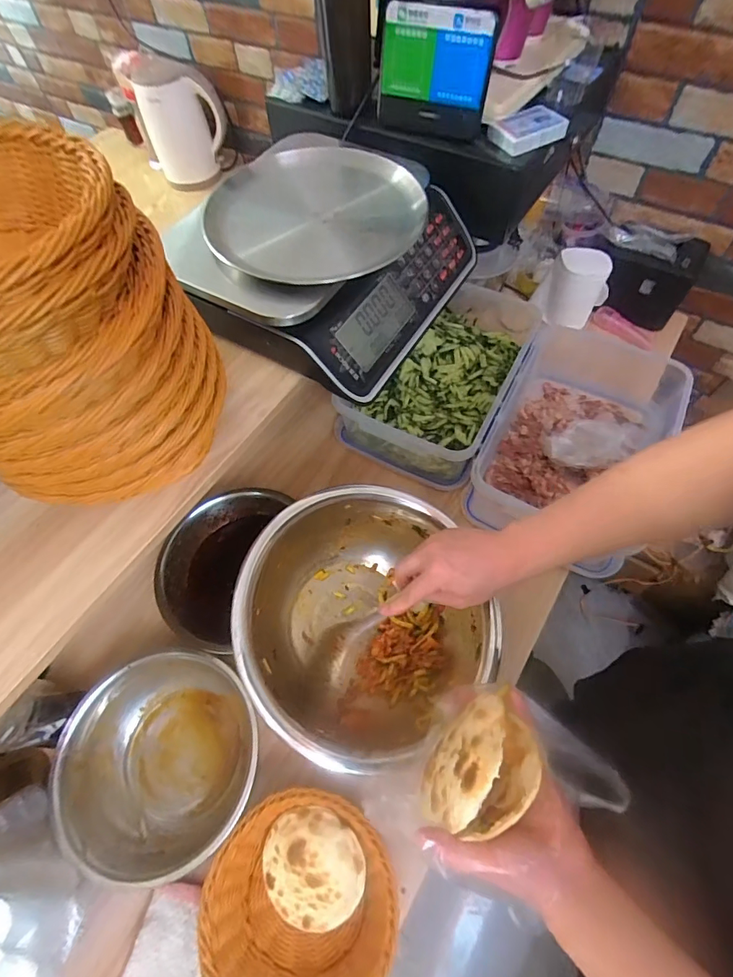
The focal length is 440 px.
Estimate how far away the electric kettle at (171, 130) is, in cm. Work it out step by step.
Edges: (152, 55), (201, 189)
Actual size ≈ 35.9 cm
Apparent size = √((201 − 152)² + (189 − 55)²) = 143 px
Distance from the camera = focal length × actual size / apparent size = 440 × 35.9 / 143 = 110.5 cm
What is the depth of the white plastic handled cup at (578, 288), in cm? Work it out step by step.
Edges: (585, 248), (571, 329)
Actual size ≈ 16.0 cm
Apparent size = √((585 − 571)² + (329 − 248)²) = 82 px
Distance from the camera = focal length × actual size / apparent size = 440 × 16.0 / 82 = 85.9 cm
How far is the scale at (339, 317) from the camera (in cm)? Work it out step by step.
Edges: (166, 230), (379, 393)
Actual size ≈ 33.1 cm
Apparent size = √((379 − 166)² + (393 − 230)²) = 268 px
Distance from the camera = focal length × actual size / apparent size = 440 × 33.1 / 268 = 54.3 cm
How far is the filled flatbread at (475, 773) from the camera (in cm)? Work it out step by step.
Edges: (483, 687), (482, 841)
Actual size ≈ 12.5 cm
Apparent size = √((483 − 482)² + (841 − 687)²) = 154 px
Distance from the camera = focal length × actual size / apparent size = 440 × 12.5 / 154 = 35.7 cm
